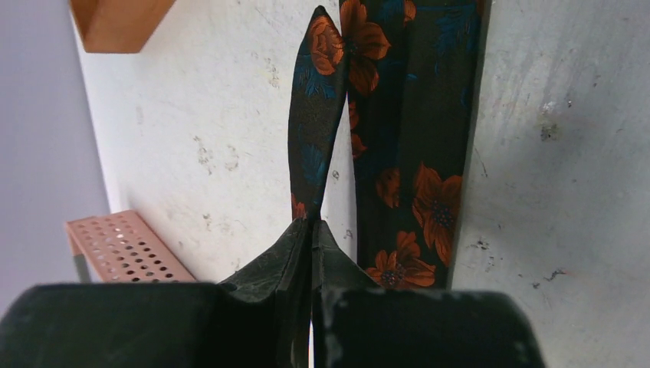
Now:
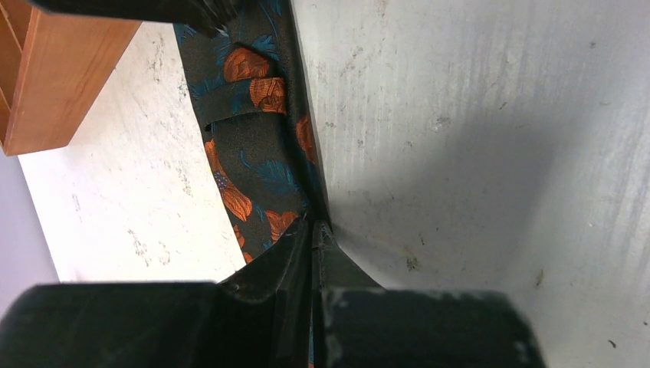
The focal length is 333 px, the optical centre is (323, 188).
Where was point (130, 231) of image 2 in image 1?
[196, 137]
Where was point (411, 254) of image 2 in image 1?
[548, 122]
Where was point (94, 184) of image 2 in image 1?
[164, 90]
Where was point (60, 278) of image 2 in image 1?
[109, 202]
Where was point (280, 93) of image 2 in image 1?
out of view
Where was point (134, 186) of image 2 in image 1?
[210, 86]
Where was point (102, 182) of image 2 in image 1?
[173, 87]
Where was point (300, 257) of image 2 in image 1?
on the gripper
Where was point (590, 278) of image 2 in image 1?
out of view
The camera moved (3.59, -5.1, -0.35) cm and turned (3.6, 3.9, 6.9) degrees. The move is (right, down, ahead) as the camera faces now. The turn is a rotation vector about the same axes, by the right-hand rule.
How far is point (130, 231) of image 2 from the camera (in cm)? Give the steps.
Match in image 1: (196, 137)
Lens distortion: small
Without the rotation = (196, 137) rotated by (-3.6, -3.9, -6.9) degrees = (166, 174)
Shift in y = 174 - 231 = -57 px
Pixels from centre = 174 - 188 = -14 px
Depth = (focal length * move down - pixels from centre * move ahead) / shift = (333 * (-5.1) - (-14) * (-0.35)) / (-57) = (-1698.3 - 4.9) / (-57) = -1703.2 / (-57) = 29.9 cm
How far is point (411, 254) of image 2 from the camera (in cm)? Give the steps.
Match in image 1: (548, 122)
Lens distortion: small
Without the rotation = (548, 122) rotated by (-3.6, -3.9, -6.9) degrees = (506, 122)
Shift in y = 122 - 254 = -132 px
Pixels from centre = 122 - 188 = -66 px
Depth = (focal length * move down - pixels from centre * move ahead) / shift = (333 * (-5.1) - (-66) * (-0.35)) / (-132) = (-1698.3 - 23.1) / (-132) = -1721.4 / (-132) = 13.0 cm
